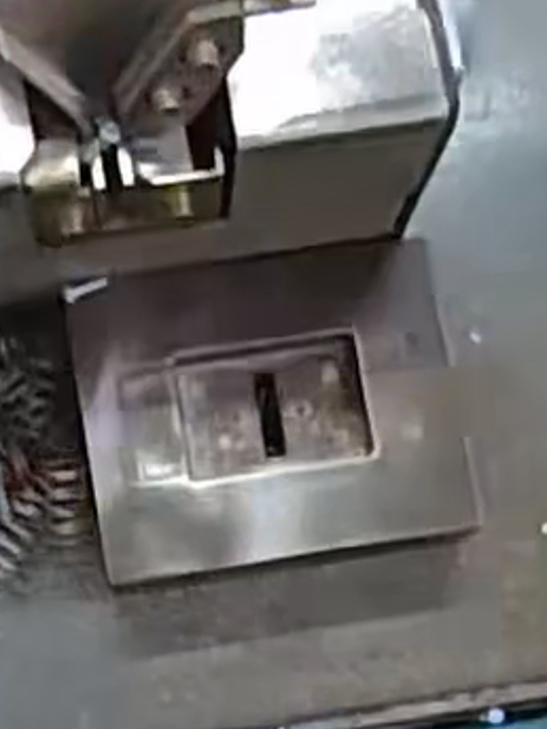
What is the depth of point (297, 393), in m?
0.28
